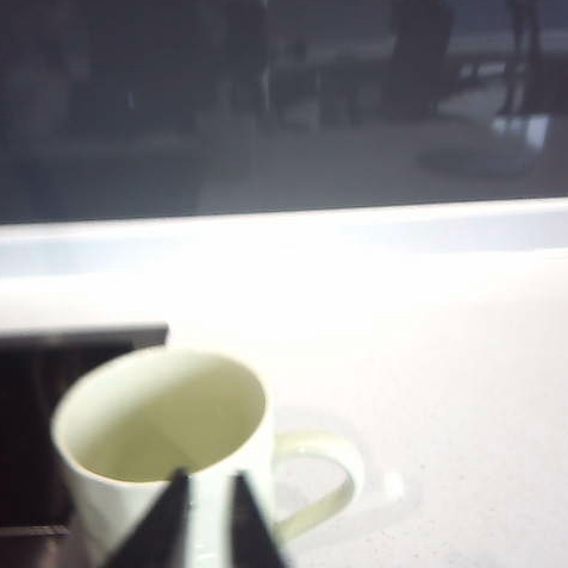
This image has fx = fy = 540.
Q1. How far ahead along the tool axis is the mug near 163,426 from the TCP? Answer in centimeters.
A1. 12.0 centimeters

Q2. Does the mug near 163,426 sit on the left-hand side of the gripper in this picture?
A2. yep

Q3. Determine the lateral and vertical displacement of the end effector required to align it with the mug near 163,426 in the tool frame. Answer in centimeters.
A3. 4.2 centimeters left; 11.2 centimeters down

